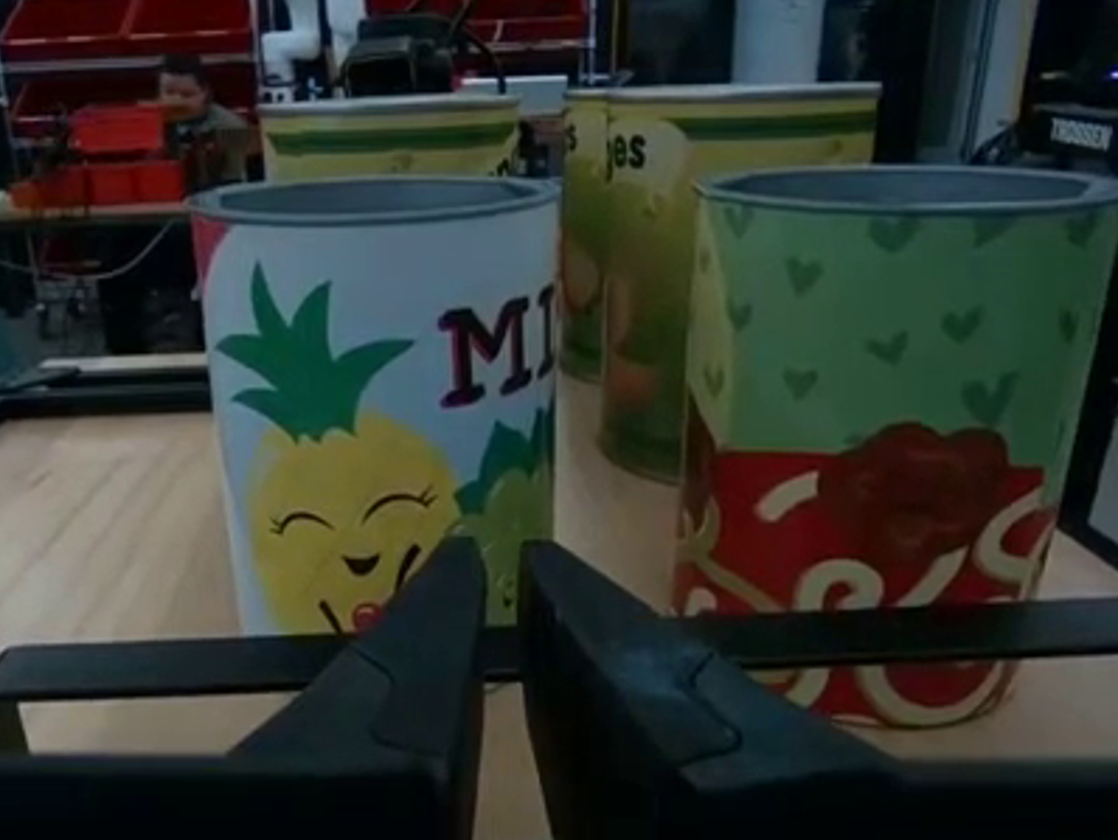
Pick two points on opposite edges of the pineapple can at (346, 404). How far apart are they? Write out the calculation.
Physical size ≈ 6.0 cm
Endpoints: (215, 411), (552, 395)
Apparent size = √((552 - 215)² + (411 - 395)²) = 337 px
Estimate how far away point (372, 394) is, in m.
0.146
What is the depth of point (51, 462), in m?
0.675
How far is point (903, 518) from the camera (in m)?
0.146
